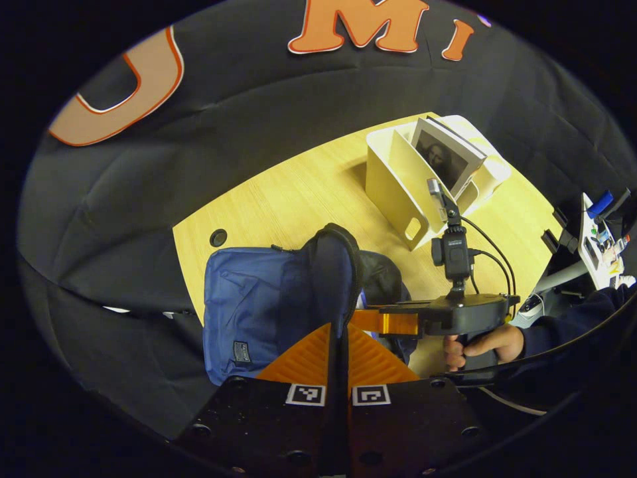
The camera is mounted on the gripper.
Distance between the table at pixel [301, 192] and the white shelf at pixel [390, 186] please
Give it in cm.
26.1 centimeters
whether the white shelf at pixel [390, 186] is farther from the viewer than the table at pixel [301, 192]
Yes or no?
no
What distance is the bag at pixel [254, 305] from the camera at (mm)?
342 millimeters
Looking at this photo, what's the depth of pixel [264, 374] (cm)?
8.0 centimeters
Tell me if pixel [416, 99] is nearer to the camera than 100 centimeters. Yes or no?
yes
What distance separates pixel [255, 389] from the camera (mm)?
62 millimeters
